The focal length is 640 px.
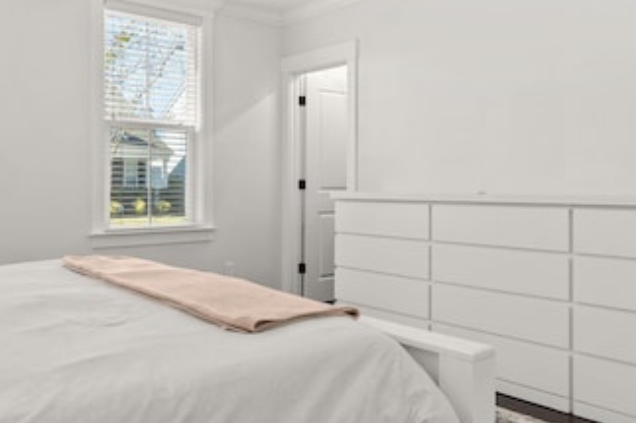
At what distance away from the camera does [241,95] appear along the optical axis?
5084mm

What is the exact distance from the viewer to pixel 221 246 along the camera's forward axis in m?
4.98

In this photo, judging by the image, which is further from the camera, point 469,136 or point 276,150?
point 276,150

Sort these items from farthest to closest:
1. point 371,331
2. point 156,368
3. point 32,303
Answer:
point 32,303
point 371,331
point 156,368

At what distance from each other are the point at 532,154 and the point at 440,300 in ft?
3.30

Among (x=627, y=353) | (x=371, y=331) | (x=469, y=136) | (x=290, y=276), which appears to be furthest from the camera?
(x=290, y=276)

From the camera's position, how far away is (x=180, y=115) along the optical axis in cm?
478

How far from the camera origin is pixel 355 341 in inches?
57.3

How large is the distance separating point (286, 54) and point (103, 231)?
2.15 metres

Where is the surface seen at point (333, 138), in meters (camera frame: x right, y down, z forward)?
(0.13, -0.65, 5.61)

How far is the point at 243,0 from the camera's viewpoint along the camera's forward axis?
4.93 m

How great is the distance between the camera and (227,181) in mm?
5035

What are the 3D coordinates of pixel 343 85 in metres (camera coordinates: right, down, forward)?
(0.22, -1.14, 5.67)

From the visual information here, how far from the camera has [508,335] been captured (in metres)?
3.21

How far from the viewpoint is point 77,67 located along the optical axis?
419cm

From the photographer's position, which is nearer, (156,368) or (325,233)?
(156,368)

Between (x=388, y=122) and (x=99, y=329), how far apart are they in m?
3.29

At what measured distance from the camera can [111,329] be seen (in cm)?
155

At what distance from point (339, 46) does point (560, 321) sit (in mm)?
2710

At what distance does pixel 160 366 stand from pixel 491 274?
2351 millimetres

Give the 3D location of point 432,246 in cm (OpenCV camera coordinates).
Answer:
(63, 19, 355)

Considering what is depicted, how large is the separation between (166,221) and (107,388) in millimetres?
3723
